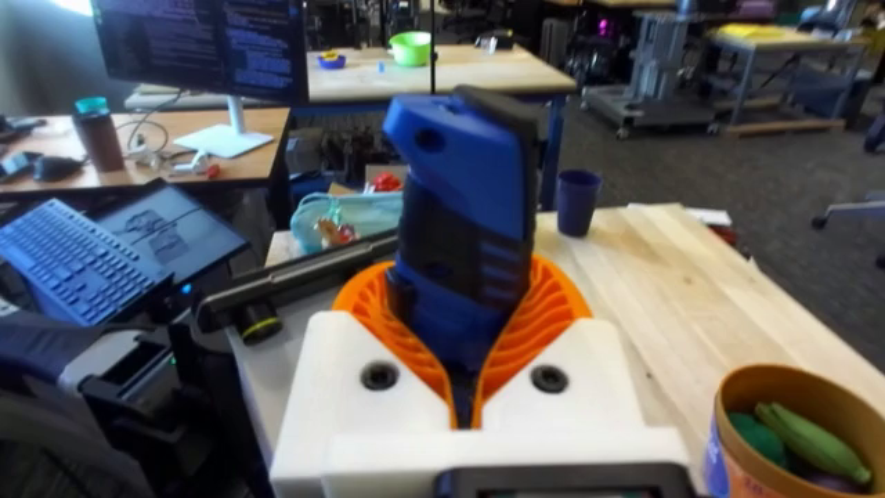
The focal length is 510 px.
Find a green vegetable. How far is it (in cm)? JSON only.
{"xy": [812, 443], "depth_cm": 45.1}
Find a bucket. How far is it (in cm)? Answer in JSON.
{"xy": [741, 475], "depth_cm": 42.0}
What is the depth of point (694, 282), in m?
0.789
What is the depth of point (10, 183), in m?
1.265
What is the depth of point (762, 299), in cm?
74.9
